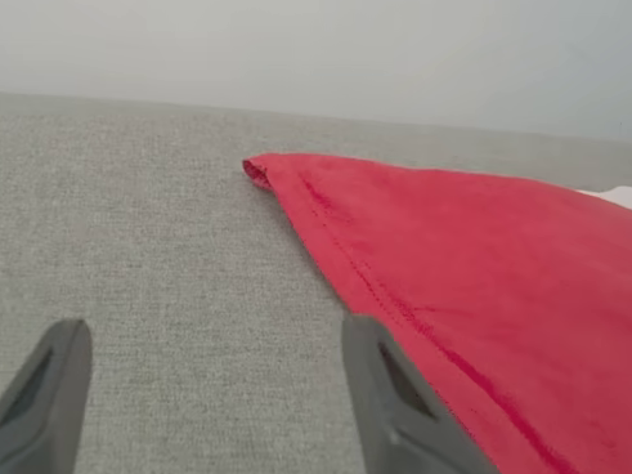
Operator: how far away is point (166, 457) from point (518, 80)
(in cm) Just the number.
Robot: 53.9
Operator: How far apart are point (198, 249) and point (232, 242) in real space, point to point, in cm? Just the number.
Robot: 1.5
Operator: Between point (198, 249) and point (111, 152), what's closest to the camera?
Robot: point (198, 249)
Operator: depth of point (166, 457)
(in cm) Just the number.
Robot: 17.4
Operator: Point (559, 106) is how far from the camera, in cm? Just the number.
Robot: 64.6
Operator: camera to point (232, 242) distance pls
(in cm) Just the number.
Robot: 25.7
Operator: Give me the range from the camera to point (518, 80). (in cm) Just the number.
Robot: 61.7
